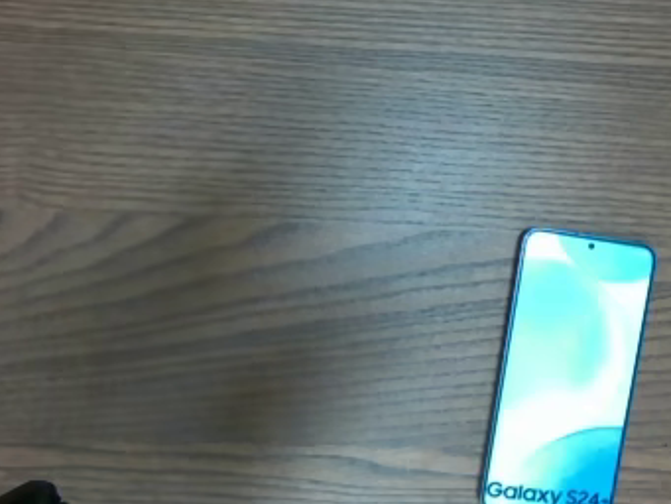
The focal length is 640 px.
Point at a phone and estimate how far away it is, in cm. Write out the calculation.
Location: (585, 274)
Edge pixels: (500, 367), (632, 389)
Apparent span = √((632 − 500)² + (389 − 367)²) = 134 px
Real span ≈ 7.5 cm
Distance = focal length × real span ÷ apparent span = 640 × 7.5 ÷ 134 = 35.8 cm
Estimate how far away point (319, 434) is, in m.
0.35
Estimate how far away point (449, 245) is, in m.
0.34
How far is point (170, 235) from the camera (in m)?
0.33
